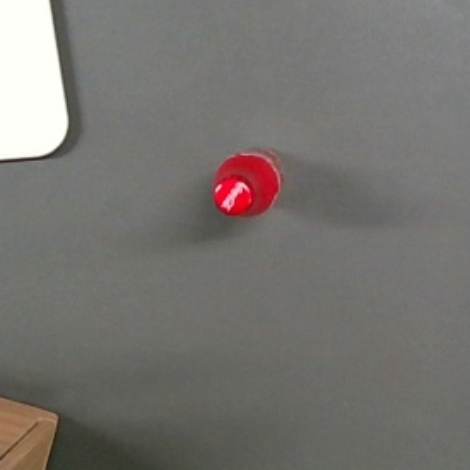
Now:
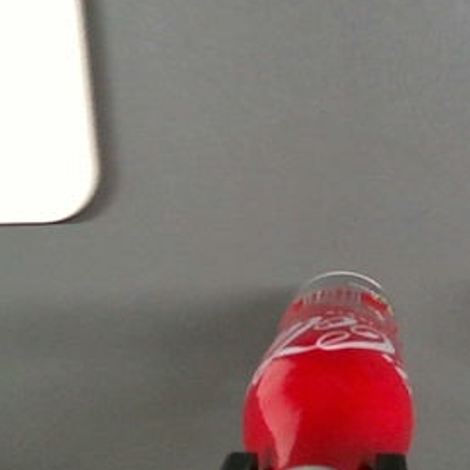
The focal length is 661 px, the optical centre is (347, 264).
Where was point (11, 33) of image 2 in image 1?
[3, 29]
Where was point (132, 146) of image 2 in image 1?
[92, 105]
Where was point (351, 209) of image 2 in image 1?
[244, 142]
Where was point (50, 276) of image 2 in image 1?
[37, 199]
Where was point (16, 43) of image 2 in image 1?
[6, 36]
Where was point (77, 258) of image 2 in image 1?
[56, 186]
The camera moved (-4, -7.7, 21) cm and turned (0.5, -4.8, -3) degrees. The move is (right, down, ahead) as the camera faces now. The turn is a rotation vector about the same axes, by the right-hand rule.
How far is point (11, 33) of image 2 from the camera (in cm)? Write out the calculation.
Same point in image 1: (3, 29)
Lens distortion: too large to triangulate
Depth by eye ≈ 40.4 cm
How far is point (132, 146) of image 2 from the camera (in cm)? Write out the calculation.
Same point in image 1: (92, 105)
Lens distortion: small
Corrected for the turn = (92, 105) rotated by (-0.5, 4.8, 3) degrees = (162, 104)
Disparity in y = 104 − 146 = -42 px
Pixels from centre = 104 − 264 = -160 px
Depth = (focal length × move down − pixels from centre × move ahead) ÷ disparity = (661 × (-7.7) − (-160) × 21) ÷ (-42) = (-5089.7 − (-3360)) ÷ (-42) = -1729.7 ÷ (-42) = 41.2 cm
